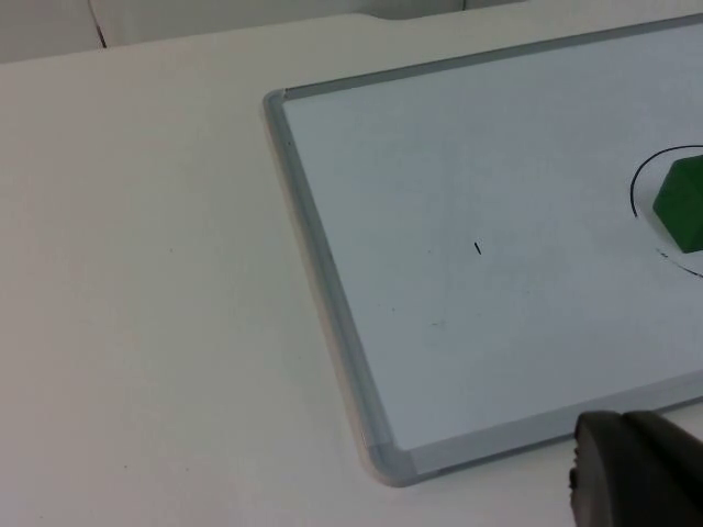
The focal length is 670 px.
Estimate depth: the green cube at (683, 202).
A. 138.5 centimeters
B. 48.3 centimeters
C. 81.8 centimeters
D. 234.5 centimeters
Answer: B. 48.3 centimeters
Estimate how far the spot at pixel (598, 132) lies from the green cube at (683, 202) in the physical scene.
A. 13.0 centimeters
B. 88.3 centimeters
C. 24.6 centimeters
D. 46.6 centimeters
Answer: A. 13.0 centimeters
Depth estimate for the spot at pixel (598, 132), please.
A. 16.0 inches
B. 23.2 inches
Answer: B. 23.2 inches
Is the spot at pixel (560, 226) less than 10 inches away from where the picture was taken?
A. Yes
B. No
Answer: B. No
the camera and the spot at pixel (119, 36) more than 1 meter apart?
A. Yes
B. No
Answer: B. No
